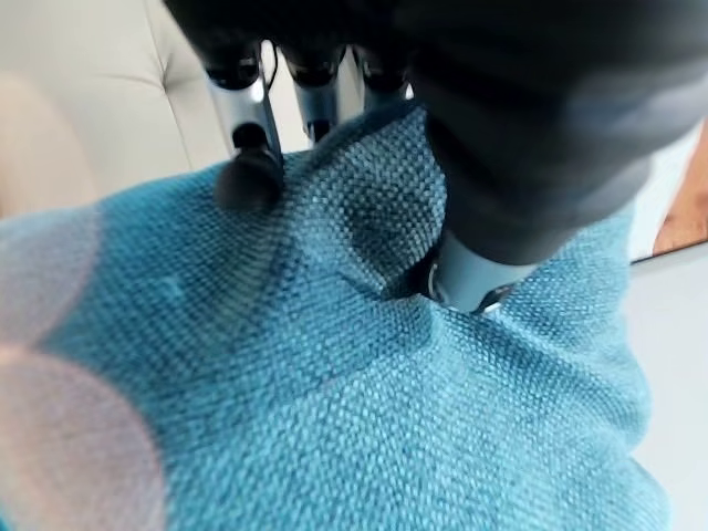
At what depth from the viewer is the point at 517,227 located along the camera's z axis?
0.071 metres

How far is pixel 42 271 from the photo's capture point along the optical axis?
0.322ft

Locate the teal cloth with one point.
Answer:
(333, 422)

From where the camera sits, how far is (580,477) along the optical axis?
0.108 metres

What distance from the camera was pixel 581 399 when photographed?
11.2 cm

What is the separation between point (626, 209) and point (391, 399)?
0.358 ft

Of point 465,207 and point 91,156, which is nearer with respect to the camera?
point 465,207

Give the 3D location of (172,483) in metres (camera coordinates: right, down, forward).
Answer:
(-0.043, 0.045, 0.079)

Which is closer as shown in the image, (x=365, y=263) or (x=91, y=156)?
(x=365, y=263)

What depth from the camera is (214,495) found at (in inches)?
3.13

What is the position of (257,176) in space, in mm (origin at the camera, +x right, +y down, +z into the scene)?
(-30, -31, 99)

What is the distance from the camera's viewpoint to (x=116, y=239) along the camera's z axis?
0.329 feet

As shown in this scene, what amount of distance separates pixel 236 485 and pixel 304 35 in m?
0.101

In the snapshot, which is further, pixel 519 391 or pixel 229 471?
pixel 519 391

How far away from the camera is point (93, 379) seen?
0.087 meters

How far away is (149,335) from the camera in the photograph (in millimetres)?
89

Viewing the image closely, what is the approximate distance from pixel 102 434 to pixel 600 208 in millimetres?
119

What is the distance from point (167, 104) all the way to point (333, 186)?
0.534m
